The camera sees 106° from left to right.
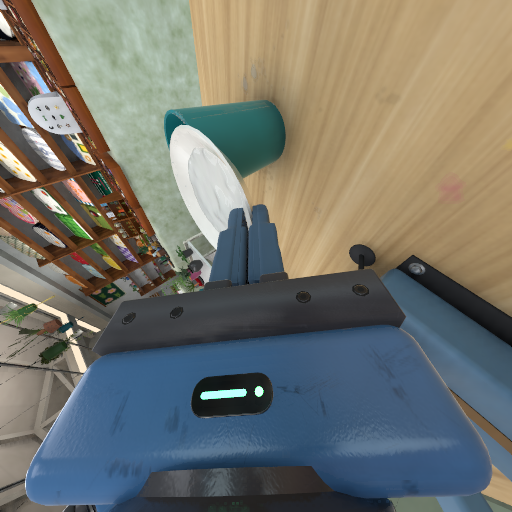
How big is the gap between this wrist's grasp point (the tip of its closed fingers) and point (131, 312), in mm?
103

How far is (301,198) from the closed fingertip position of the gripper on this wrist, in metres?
0.176

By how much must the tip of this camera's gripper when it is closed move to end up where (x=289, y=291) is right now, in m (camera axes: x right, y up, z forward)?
(0.015, -0.039, -0.087)

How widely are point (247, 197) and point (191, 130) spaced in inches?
2.45

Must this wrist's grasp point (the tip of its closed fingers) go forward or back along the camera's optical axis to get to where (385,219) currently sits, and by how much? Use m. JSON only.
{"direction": "forward", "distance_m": 0.069}

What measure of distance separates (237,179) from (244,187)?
0.012m

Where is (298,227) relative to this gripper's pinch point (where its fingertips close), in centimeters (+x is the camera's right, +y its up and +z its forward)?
(7.9, 2.4, 18.5)

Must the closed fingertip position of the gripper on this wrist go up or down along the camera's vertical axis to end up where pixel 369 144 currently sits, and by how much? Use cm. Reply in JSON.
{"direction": "up", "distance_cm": 8.7}

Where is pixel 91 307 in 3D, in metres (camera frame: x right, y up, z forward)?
(-4.266, -1.335, 4.952)

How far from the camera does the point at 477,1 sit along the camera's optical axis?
11.5 centimetres

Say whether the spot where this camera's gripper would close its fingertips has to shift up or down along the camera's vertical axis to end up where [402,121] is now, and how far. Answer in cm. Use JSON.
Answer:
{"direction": "up", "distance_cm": 9.1}

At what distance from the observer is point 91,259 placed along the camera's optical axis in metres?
3.944

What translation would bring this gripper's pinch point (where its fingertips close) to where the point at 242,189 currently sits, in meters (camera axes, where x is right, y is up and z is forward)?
(-0.005, 0.018, -0.024)

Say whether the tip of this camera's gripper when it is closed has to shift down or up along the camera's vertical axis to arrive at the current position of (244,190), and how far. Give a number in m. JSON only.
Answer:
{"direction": "up", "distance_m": 0.019}

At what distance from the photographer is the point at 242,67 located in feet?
0.838

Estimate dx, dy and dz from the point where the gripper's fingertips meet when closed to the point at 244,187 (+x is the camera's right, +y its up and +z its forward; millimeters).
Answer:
(-4, 22, -15)

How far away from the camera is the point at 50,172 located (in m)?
2.873

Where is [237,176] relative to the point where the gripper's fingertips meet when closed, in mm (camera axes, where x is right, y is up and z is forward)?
(-9, 27, -21)

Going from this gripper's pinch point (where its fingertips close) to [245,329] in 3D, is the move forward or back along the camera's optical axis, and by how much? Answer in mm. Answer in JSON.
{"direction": "back", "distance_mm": 95}
